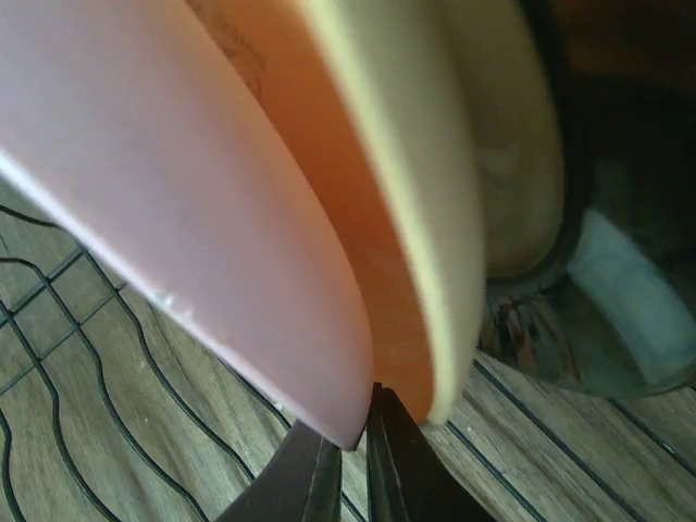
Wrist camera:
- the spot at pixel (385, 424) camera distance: 74 millimeters
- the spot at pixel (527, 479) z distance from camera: 182 millimeters
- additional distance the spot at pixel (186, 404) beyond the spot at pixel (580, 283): 135 millimeters
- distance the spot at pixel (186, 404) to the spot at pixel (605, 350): 199 millimeters
